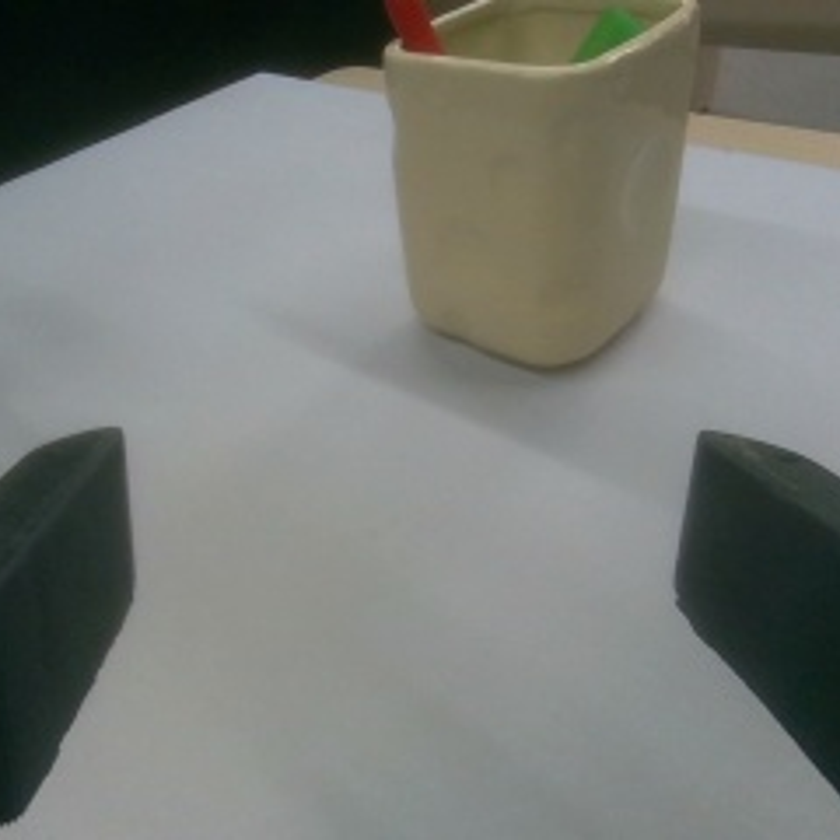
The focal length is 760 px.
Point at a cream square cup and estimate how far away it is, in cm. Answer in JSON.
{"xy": [540, 138], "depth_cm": 22.7}
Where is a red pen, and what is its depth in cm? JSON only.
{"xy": [421, 40], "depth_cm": 25.3}
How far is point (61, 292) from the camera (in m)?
0.392
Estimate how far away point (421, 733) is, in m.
0.189
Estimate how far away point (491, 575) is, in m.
0.222
